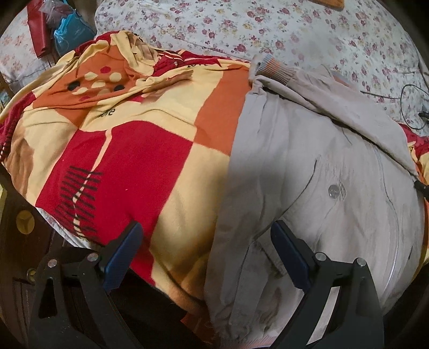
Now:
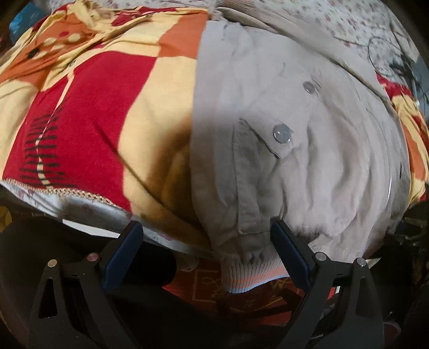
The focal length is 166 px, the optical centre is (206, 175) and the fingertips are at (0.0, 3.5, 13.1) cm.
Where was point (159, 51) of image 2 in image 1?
[195, 135]
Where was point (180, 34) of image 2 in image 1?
[217, 115]
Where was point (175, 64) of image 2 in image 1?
[209, 159]
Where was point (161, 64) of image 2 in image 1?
[196, 154]
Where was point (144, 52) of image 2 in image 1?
[180, 132]
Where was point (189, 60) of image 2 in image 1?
[223, 157]
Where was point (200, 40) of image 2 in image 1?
[236, 130]
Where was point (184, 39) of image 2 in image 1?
[220, 125]
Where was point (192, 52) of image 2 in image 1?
[226, 147]
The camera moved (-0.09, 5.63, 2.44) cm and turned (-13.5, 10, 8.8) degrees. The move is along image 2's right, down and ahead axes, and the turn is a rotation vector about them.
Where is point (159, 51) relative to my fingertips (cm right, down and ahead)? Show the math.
In image 1: (195, 135)
Lens distortion: too large to triangulate
Depth ~ 14.6 cm
Right of the camera ~ -5.5 cm
Down from the camera ~ -14.3 cm
From the fingertips = (right, down, depth) - fingertips = (-5.5, -14.3, 14.6) - (0.0, 3.5, 13.1) = (-5.5, -17.8, 1.5) cm
Would the fingertips close on that exact spot? no
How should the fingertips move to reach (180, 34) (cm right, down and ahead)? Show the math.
In image 1: (217, 115)
Lens distortion: too large to triangulate
Depth ~ 16.4 cm
Right of the camera ~ -3.6 cm
Down from the camera ~ -19.4 cm
From the fingertips = (right, down, depth) - fingertips = (-3.6, -19.4, 16.4) - (0.0, 3.5, 13.1) = (-3.6, -22.9, 3.3) cm
Would the fingertips close on that exact spot? no
